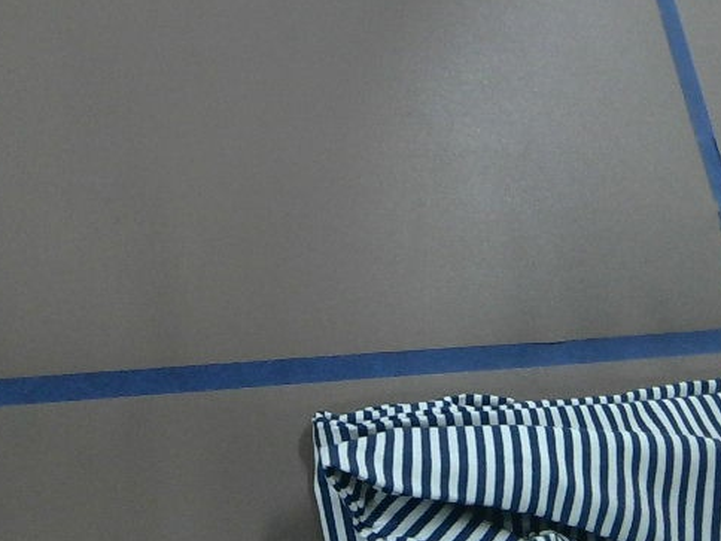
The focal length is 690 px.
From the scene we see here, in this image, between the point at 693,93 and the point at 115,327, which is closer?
the point at 115,327

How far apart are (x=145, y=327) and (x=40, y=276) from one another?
0.046m

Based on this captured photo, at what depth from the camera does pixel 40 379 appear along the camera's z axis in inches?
10.03

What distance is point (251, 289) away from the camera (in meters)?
0.275

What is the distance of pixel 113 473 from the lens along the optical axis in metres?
0.249

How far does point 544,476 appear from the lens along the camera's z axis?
259 mm

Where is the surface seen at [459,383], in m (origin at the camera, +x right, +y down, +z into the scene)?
(0.039, 0.045, 0.276)

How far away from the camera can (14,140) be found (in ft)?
0.917

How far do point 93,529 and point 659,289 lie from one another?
0.794ft

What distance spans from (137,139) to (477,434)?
0.181m

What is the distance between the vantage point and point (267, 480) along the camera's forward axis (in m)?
0.256

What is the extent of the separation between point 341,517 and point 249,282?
0.095 m

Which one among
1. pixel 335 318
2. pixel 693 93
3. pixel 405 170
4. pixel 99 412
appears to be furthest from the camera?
pixel 693 93

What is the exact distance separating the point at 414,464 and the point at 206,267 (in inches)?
4.33

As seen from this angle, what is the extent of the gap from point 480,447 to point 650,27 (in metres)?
0.222

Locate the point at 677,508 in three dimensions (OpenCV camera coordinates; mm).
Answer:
(119, 90, 267)

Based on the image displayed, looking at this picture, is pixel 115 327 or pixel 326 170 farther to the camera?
pixel 326 170

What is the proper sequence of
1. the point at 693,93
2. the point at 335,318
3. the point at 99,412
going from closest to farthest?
the point at 99,412 < the point at 335,318 < the point at 693,93

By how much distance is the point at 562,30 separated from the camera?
13.01 inches

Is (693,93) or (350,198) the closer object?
(350,198)

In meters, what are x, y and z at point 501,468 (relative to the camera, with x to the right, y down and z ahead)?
(0.051, 0.072, 0.257)

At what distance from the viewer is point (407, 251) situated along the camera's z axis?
28.8 centimetres

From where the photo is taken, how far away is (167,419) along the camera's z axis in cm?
25.7
